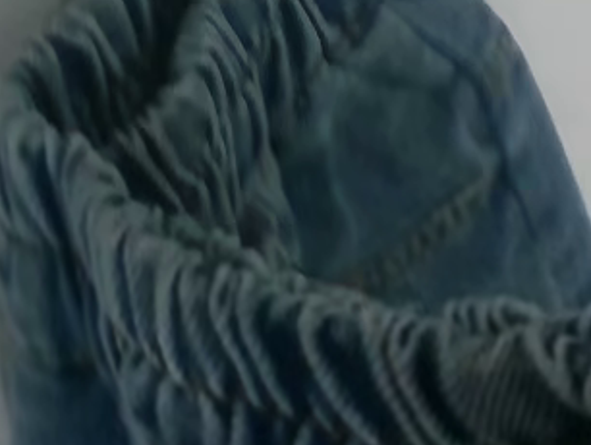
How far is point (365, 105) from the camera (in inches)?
11.15

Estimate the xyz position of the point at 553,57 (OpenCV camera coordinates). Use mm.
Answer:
(80, -51, 373)

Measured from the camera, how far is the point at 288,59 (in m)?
0.27

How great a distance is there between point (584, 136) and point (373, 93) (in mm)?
140

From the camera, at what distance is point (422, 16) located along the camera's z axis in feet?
1.00

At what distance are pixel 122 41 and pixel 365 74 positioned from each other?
71 mm

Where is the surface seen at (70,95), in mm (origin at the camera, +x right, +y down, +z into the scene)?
(-44, -25, 230)

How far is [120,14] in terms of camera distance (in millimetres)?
238

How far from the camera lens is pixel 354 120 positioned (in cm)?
27.9

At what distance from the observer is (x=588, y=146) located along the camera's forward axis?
40.6 cm

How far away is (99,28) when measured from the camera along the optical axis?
23.6 cm

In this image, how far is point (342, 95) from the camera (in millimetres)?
279

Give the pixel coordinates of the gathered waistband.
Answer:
(255, 318)

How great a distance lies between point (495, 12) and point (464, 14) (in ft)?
0.07
